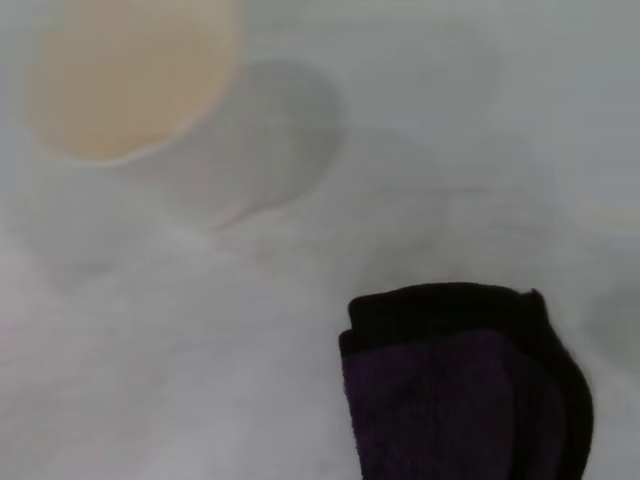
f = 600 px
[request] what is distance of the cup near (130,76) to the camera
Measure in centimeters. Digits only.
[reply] 32.5
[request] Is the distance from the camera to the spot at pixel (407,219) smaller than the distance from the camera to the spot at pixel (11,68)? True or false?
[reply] True.
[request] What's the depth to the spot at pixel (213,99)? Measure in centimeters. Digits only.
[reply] 31.1
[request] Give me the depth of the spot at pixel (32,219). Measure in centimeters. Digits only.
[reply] 31.7
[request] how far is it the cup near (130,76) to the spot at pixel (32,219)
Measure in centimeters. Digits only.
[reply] 9.1
